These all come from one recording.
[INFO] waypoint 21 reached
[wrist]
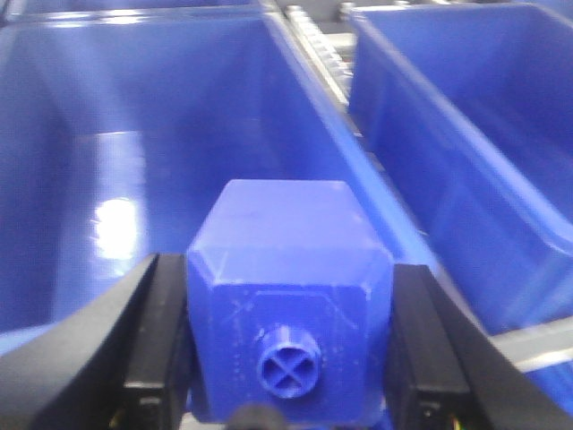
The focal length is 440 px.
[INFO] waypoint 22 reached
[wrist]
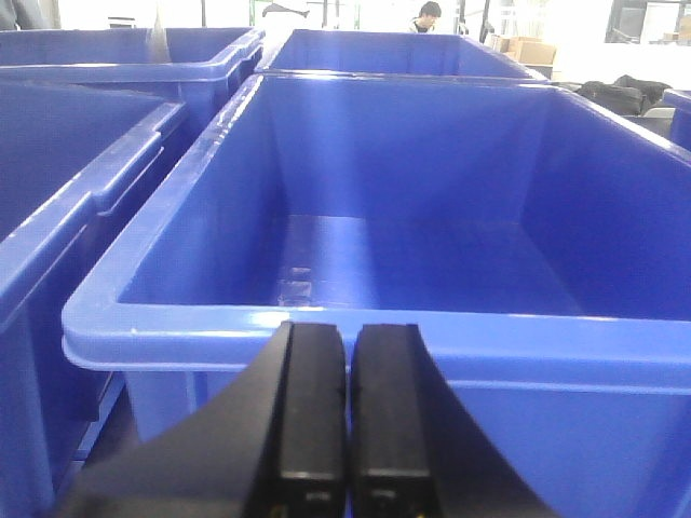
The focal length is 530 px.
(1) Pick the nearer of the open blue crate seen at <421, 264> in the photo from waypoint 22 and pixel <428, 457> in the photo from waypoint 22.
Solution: pixel <428, 457> in the photo from waypoint 22
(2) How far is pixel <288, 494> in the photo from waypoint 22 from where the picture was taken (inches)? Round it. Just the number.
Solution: 3
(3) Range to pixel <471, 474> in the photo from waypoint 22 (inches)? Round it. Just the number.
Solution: 3
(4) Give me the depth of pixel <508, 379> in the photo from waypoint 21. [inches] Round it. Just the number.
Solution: 3
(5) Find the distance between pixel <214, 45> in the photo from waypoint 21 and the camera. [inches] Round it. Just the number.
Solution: 25
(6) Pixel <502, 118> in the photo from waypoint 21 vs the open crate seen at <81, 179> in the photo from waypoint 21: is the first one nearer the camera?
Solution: no
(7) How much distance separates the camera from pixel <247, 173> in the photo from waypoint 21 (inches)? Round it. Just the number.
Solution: 24
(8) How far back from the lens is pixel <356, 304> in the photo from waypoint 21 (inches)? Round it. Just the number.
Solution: 3
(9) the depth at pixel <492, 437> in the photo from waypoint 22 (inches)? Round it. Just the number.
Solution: 8
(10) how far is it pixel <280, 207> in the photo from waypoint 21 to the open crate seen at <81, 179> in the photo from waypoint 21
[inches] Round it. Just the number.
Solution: 22
